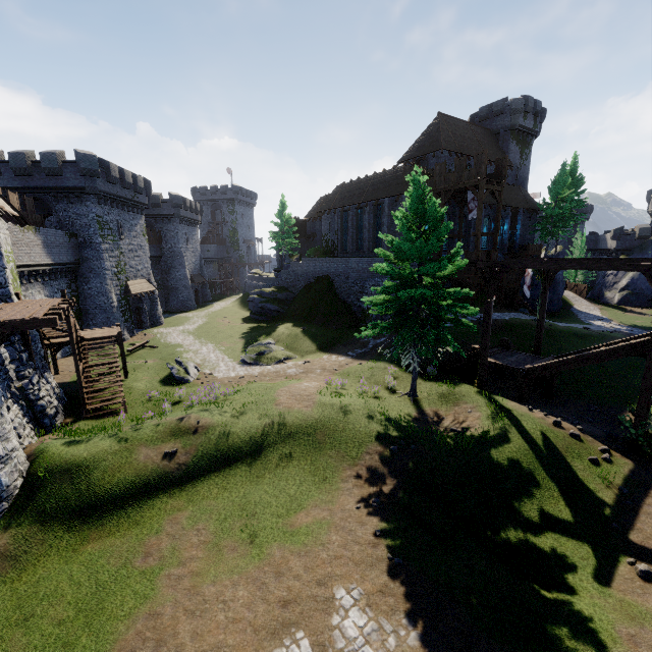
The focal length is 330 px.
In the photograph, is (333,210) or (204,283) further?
(204,283)

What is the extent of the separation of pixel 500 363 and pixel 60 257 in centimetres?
3288

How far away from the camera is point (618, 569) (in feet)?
26.0

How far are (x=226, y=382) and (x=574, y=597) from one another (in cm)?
1900

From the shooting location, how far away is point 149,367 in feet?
80.8

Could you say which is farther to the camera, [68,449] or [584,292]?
[584,292]

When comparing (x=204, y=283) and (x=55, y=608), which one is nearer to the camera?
(x=55, y=608)

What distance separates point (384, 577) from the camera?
8.17 m

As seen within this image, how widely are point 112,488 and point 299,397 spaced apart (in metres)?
8.54

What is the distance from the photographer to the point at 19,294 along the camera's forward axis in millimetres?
14773

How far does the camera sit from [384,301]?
15320 mm

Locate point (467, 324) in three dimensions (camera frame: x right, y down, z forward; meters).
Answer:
(6.66, -0.07, 15.40)

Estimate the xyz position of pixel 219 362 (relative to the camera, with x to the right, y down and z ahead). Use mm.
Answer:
(-8496, 2886, 26016)

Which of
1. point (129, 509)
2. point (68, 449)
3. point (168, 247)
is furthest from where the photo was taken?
point (168, 247)

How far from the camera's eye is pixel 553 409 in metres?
16.7

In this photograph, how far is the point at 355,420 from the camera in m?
14.7

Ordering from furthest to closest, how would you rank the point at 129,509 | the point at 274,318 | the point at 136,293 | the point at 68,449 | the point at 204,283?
the point at 204,283 → the point at 274,318 → the point at 136,293 → the point at 68,449 → the point at 129,509

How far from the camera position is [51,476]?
10492 mm

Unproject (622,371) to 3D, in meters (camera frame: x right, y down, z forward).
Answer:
(20.68, 3.16, 22.70)

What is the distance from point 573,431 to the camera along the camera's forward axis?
12672mm

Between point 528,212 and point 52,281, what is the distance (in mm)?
53907

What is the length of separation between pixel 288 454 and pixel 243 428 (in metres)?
2.33

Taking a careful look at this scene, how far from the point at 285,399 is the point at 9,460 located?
33.4 feet
